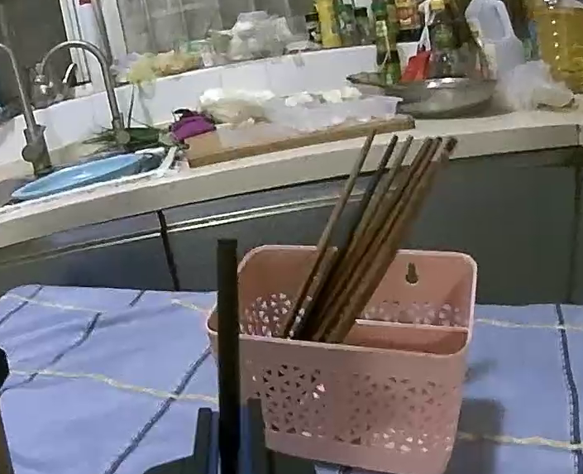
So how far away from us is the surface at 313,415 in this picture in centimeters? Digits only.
30.5
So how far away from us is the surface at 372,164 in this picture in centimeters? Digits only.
77.2
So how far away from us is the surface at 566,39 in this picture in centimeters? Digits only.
94.7
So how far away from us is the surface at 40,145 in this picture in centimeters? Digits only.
102.8
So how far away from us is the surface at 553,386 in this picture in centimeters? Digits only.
36.1
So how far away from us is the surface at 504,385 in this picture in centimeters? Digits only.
37.5
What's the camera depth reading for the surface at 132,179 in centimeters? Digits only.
77.0
